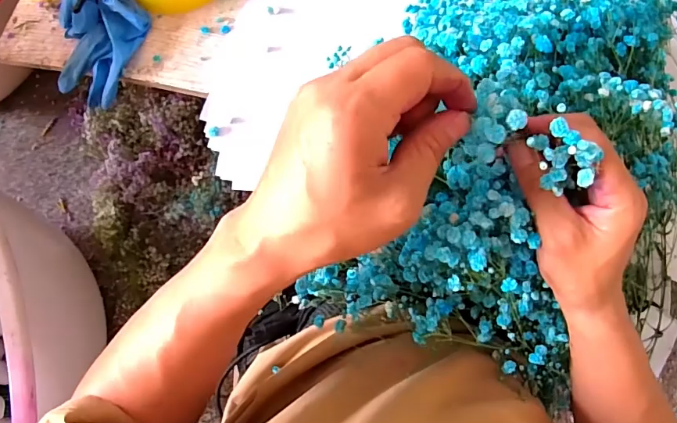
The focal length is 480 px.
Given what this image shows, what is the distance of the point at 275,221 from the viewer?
22.3cm

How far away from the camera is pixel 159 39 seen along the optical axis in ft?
1.604

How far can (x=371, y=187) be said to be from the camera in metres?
0.205

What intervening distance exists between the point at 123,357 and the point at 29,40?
0.458 metres

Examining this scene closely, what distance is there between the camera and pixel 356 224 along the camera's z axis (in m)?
0.214

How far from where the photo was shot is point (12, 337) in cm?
46.6

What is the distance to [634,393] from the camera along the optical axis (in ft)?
0.946

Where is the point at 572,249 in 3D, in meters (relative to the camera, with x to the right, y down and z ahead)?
(0.132, 0.018, 0.250)

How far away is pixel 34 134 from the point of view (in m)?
1.108

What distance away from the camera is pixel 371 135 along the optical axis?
0.650ft

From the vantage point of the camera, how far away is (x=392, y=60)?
0.207m

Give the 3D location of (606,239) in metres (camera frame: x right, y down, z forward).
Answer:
(0.152, 0.012, 0.245)

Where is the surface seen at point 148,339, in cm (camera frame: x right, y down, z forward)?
(-11.3, 7.1, 26.2)
